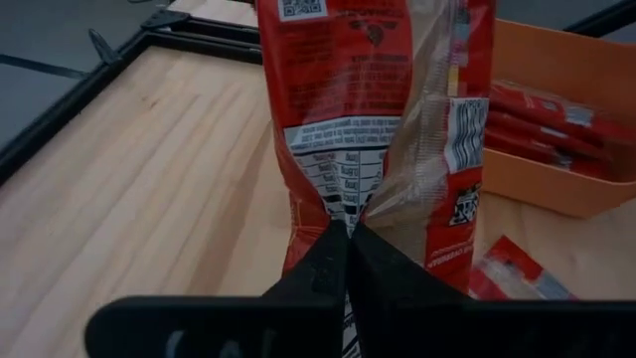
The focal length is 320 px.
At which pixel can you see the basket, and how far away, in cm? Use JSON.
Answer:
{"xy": [556, 60], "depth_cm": 39.5}

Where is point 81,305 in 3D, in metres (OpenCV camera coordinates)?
(-0.207, 0.107, 0.276)

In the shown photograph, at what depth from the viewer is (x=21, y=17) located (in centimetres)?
219.5

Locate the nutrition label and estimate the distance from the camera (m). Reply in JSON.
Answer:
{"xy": [333, 189], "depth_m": 0.106}

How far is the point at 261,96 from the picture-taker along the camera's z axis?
1.530ft

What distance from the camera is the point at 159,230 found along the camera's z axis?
32.7 centimetres

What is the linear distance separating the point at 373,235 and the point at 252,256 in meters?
0.24

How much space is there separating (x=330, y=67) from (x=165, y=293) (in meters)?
0.27

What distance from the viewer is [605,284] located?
1.039 ft

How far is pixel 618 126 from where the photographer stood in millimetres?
343

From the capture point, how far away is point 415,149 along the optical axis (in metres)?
0.11

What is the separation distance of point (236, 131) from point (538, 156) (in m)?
0.36

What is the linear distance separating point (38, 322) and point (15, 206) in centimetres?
14.1

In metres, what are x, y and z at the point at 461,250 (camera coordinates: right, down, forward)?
(0.056, 0.027, 0.128)

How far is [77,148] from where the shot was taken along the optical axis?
15.26 inches

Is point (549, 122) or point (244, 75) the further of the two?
point (244, 75)

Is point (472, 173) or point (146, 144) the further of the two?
point (146, 144)

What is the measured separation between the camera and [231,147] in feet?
1.32

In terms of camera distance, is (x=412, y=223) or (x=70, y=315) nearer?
(x=412, y=223)
